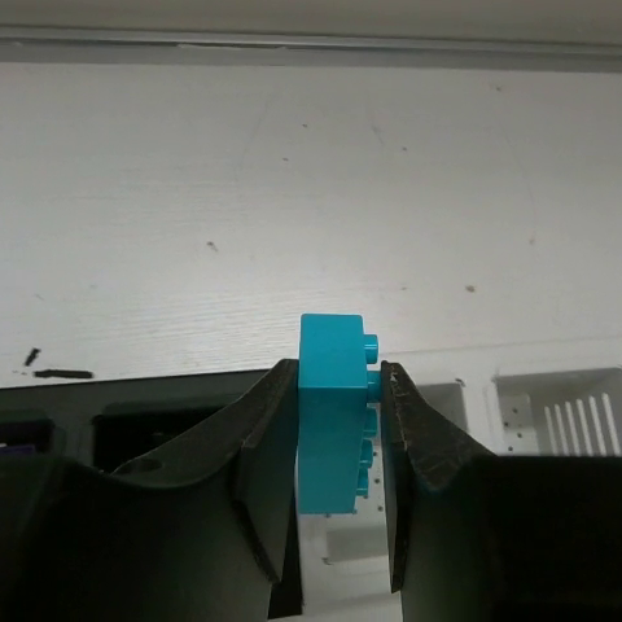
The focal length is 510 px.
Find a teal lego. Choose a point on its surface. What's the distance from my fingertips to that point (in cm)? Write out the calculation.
Where the fingertips would meet: pixel (340, 373), depth ≈ 14.9 cm
Teal lego: pixel (337, 382), depth ≈ 13.7 cm
Ahead = object depth - fingertip depth = 13.7 - 14.9 = -1.2 cm
Right of the fingertips ≈ 0.0 cm
Down from the fingertips ≈ 0.1 cm
Straight-line distance = √(ahead² + right² + down²) = √((-1.2)² + 0.0² + 0.1²) = 1.2 cm
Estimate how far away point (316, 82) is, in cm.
44.8
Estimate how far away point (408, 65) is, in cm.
47.0
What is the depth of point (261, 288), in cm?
38.6
